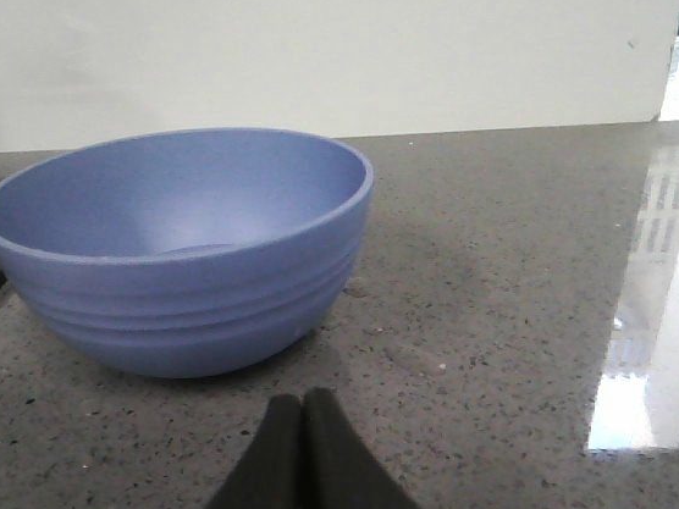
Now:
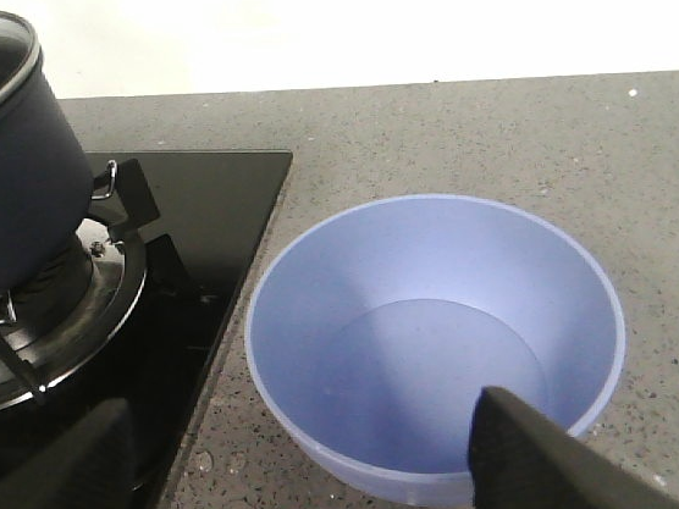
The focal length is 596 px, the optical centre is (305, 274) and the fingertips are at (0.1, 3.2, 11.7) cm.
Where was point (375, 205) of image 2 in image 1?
[151, 136]
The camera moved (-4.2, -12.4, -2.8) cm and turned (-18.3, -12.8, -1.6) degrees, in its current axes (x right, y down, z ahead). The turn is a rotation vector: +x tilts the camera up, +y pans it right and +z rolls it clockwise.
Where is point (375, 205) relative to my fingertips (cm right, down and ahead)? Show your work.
Same point in image 1: (151, 136)
Lens distortion: small
With the camera's turn undone = (151, 136) rotated by (18.3, 12.8, 1.6) degrees = (284, -83)
Shift in y = -83 − 205 = -288 px
Pixels from centre = -83 − 274 = -357 px
Depth = (focal length × move down − pixels from centre × move ahead) / shift = (596 × (-12.4) − (-357) × (-2.8)) / (-288) = (-7390.4 − 999.6) / (-288) = -8390 / (-288) = 29.1 cm
Right of the camera = (x − centre x) × depth / focal length = (375 − 305) × 29.1 / 596 = 3.4 cm
Down from the camera = (y − centre y) × depth / focal length = (205 − 274) × 29.1 / 596 = -3.4 cm
From the fingertips = (right, down, depth) − fingertips = (3.4, -3.4, 29.1) − (0.1, 3.2, 11.7) = (3.3, -6.6, 17.4) cm
Between the fingers? no
